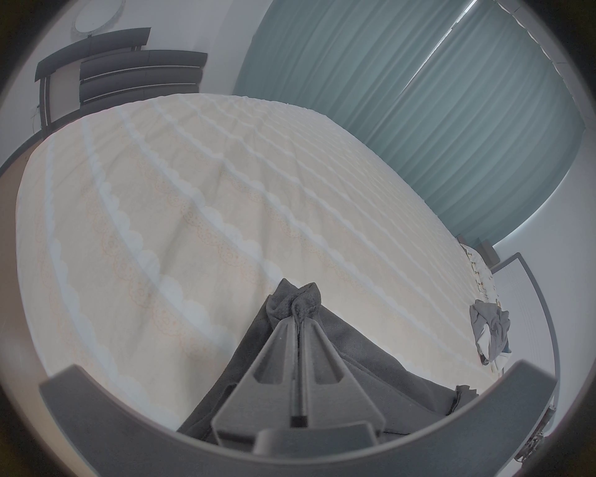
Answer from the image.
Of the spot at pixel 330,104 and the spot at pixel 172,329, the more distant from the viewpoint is the spot at pixel 330,104.
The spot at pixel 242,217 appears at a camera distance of 17.2 centimeters.
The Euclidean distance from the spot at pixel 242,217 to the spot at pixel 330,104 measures 163.4 centimeters.
